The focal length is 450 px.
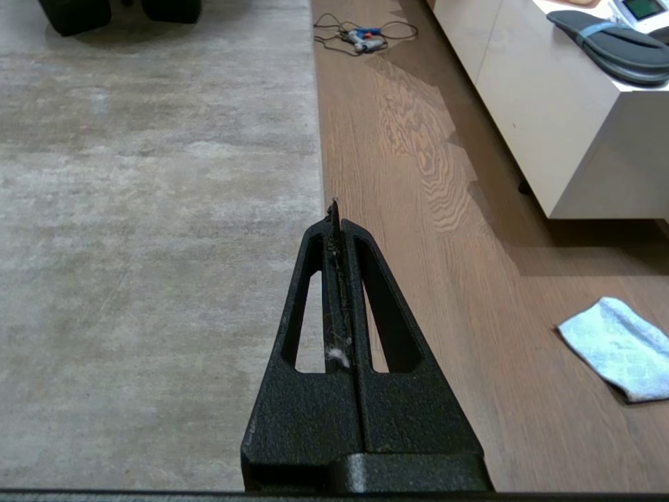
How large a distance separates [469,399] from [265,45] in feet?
4.771

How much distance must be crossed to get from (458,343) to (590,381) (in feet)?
0.786

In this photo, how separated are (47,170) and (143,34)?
33.47 inches

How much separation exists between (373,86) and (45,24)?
52.92 inches

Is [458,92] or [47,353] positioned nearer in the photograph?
[47,353]

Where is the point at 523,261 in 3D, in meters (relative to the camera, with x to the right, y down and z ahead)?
(0.422, 0.025, 1.053)

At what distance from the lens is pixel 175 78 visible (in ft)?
4.930

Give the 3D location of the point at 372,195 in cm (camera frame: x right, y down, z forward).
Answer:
(9.5, -14.2, 117.3)

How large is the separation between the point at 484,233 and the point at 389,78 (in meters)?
0.763

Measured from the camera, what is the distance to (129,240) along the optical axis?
1.002 m

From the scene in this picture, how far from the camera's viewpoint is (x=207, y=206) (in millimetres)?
1095

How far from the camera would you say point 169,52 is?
162.1cm

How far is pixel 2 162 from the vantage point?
1.150 metres

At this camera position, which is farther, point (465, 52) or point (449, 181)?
point (465, 52)

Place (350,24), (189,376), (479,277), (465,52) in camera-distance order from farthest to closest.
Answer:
(350,24)
(465,52)
(479,277)
(189,376)

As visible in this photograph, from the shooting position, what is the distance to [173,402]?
0.764 m

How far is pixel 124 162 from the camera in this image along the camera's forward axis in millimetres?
1186

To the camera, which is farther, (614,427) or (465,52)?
(465,52)

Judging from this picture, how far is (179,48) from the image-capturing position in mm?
1651

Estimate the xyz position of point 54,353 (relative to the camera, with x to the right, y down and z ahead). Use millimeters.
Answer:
(-529, 194, 805)

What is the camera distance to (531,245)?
109.0cm

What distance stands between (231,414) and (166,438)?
0.112 m

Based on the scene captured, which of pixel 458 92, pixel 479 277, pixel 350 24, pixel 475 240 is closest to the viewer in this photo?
pixel 479 277
